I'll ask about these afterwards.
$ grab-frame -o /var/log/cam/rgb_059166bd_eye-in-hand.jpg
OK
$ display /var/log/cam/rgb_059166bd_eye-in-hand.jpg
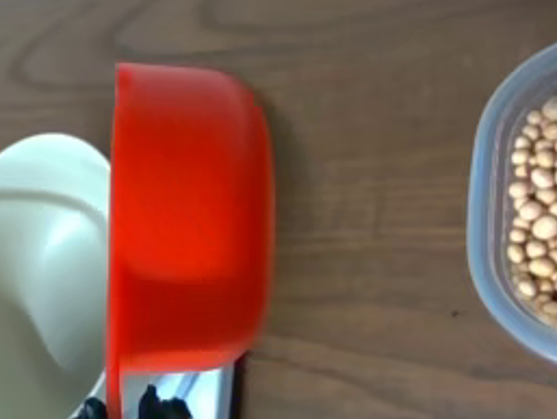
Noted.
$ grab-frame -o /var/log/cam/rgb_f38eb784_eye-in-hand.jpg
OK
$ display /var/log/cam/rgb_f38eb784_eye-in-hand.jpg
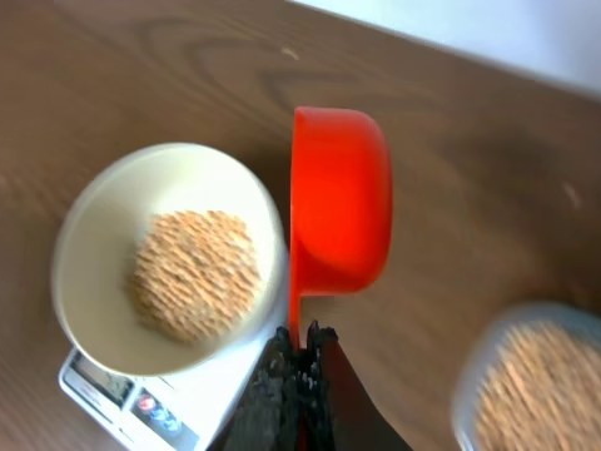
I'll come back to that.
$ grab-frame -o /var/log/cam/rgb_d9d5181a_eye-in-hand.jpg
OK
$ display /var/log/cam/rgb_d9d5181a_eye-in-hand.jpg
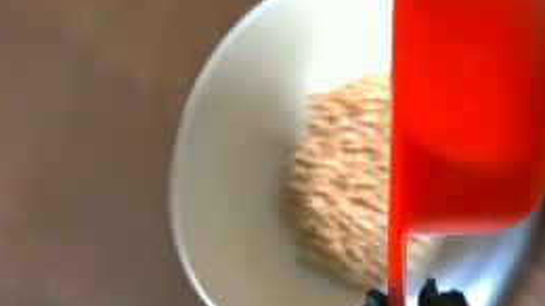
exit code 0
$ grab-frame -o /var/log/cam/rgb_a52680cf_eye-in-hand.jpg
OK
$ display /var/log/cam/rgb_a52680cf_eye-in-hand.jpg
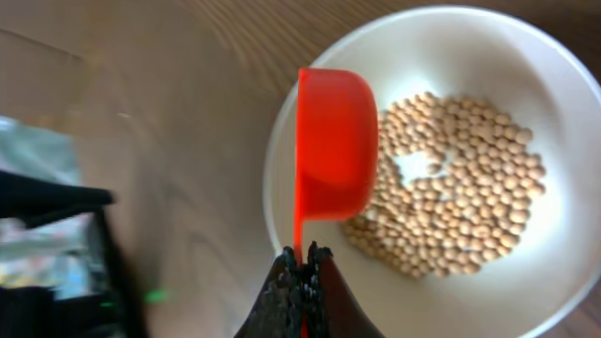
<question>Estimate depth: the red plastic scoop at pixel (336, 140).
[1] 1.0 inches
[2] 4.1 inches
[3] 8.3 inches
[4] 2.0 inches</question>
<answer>2</answer>
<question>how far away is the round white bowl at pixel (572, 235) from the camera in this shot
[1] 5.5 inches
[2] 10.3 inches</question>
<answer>1</answer>
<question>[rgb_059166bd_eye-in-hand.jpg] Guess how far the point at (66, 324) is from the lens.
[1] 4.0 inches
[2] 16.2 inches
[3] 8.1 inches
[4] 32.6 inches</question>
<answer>2</answer>
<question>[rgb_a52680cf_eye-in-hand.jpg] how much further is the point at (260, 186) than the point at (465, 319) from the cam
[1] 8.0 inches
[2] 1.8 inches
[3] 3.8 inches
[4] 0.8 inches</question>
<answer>1</answer>
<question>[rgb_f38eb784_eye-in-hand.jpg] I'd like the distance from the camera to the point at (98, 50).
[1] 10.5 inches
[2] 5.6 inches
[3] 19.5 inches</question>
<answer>3</answer>
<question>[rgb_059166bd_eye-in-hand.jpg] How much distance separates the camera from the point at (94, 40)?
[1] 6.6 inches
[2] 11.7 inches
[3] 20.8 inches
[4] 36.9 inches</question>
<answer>3</answer>
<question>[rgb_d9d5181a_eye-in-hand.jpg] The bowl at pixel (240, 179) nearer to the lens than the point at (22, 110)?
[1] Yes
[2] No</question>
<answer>1</answer>
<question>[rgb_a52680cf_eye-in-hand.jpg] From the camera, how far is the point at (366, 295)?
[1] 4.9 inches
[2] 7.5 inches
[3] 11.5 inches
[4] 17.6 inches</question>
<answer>2</answer>
